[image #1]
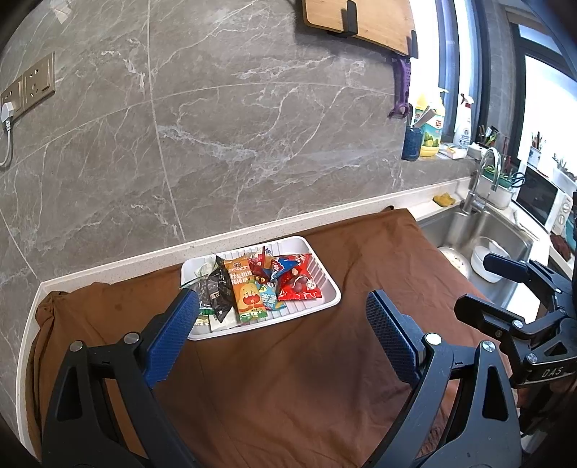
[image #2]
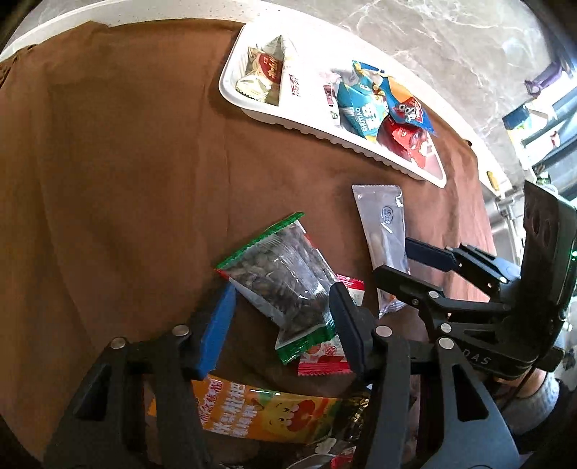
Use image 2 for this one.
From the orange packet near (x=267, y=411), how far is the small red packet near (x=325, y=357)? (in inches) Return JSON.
{"value_in": 2.0}

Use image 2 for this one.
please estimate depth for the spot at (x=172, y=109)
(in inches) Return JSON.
{"value_in": 5.5}

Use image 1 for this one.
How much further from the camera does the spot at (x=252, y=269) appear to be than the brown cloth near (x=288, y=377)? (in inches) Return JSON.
{"value_in": 4.2}

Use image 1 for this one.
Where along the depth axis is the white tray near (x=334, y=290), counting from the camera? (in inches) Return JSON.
{"value_in": 15.2}

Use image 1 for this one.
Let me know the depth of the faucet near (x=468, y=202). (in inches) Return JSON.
{"value_in": 27.2}

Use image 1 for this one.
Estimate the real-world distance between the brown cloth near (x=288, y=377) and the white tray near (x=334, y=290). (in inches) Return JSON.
{"value_in": 6.9}

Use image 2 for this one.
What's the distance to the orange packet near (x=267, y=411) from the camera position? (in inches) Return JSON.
{"value_in": 4.0}

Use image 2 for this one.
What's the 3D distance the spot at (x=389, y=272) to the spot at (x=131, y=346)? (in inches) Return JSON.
{"value_in": 6.2}

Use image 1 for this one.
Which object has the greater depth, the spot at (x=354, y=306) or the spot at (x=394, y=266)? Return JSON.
{"value": "spot at (x=394, y=266)"}

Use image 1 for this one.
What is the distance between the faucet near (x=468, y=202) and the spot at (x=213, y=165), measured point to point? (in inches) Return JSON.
{"value_in": 38.1}

